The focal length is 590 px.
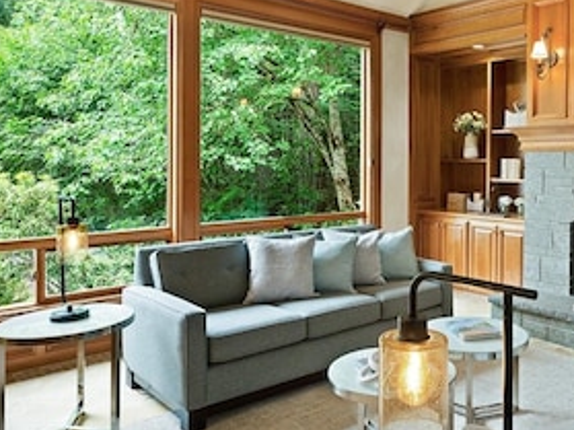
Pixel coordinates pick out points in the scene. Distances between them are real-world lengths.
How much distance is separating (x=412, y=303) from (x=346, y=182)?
16.7 ft

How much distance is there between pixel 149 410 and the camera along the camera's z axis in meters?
3.57

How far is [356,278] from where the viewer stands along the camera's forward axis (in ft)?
13.9

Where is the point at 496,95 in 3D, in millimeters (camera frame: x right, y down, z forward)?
(2196, -1248, 5835)

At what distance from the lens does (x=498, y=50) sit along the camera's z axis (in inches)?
220

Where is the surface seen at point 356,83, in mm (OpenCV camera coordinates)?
(728, -1360, 5969)

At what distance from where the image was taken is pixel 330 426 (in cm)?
316

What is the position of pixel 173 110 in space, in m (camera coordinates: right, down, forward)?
(-0.83, -0.83, 4.78)

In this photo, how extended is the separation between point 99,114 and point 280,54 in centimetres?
168

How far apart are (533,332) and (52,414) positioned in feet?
10.1

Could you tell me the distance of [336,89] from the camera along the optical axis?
19.7 feet

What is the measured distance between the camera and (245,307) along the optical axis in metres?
3.82

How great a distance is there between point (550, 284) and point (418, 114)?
237 cm

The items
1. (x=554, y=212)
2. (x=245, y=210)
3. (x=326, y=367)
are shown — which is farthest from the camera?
(x=245, y=210)

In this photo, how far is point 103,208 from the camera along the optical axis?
5.18 m

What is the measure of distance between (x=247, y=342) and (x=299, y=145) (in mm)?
2949

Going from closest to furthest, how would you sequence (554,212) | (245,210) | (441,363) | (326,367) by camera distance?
(441,363)
(326,367)
(554,212)
(245,210)

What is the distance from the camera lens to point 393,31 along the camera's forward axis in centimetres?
594

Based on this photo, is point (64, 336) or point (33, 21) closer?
point (64, 336)

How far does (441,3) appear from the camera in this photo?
557 centimetres

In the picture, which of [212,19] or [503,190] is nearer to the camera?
[212,19]

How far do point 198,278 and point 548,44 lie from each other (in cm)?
329

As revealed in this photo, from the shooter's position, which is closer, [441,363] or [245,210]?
[441,363]
